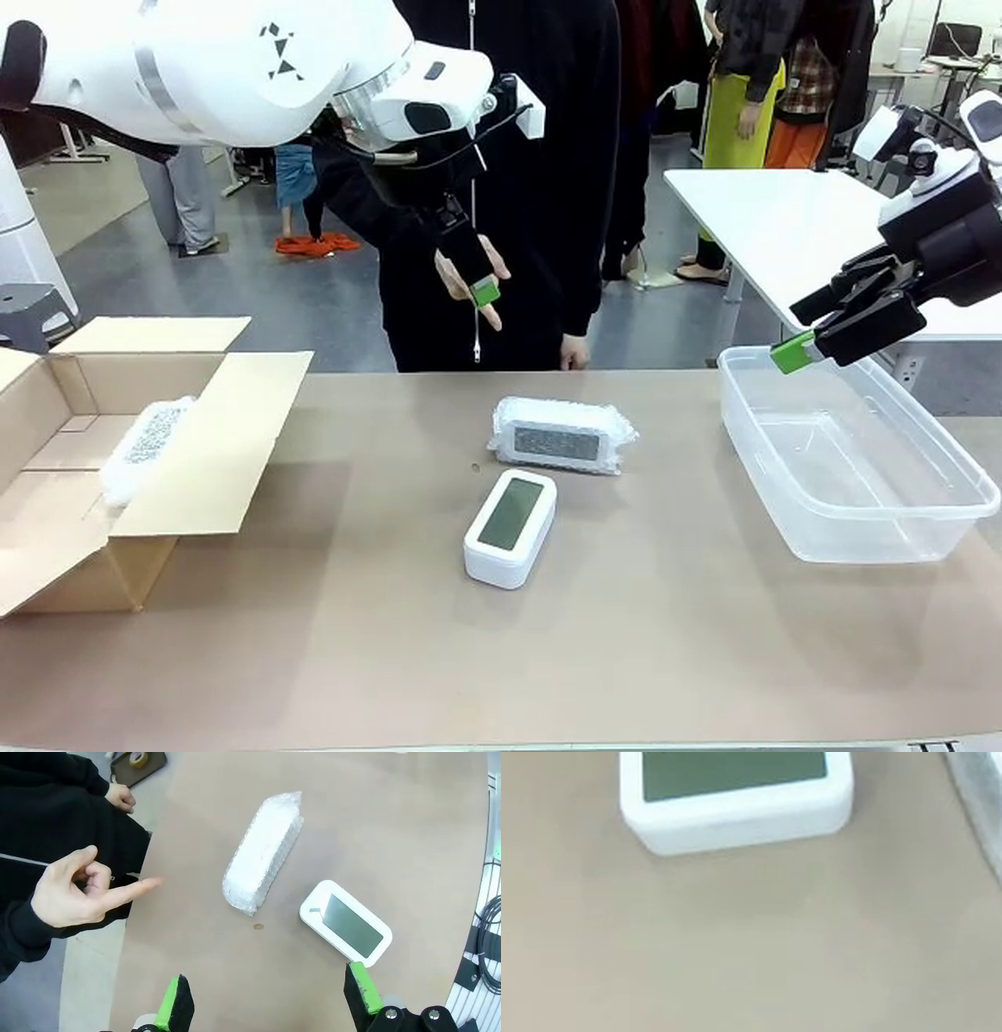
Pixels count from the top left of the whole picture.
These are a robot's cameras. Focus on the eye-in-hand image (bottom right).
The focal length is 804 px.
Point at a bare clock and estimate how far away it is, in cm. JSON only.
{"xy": [738, 777], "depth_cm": 41.8}
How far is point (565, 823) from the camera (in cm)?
46.8
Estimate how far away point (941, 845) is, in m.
0.429
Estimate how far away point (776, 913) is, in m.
0.427
